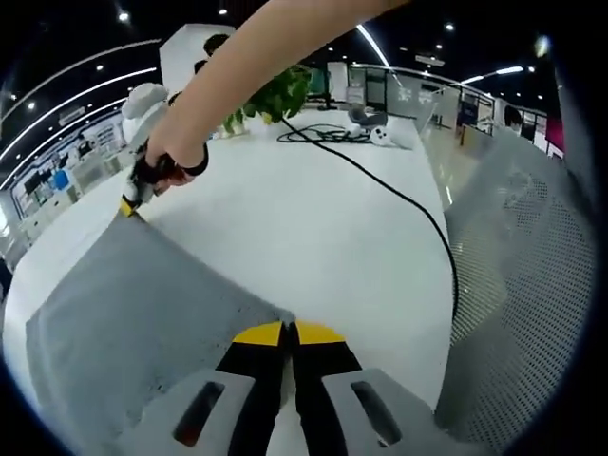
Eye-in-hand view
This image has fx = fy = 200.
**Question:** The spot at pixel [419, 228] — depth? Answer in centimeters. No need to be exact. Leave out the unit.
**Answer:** 22

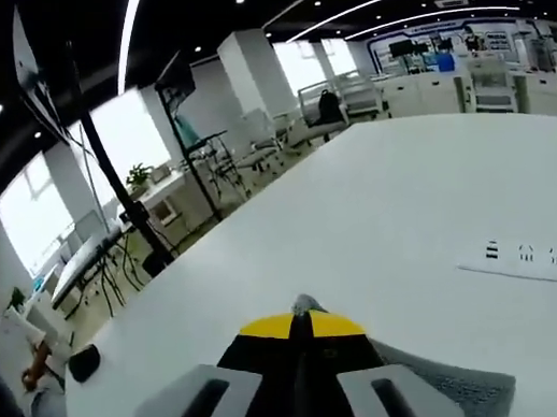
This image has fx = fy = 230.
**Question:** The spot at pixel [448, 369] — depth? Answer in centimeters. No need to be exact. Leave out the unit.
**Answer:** 9

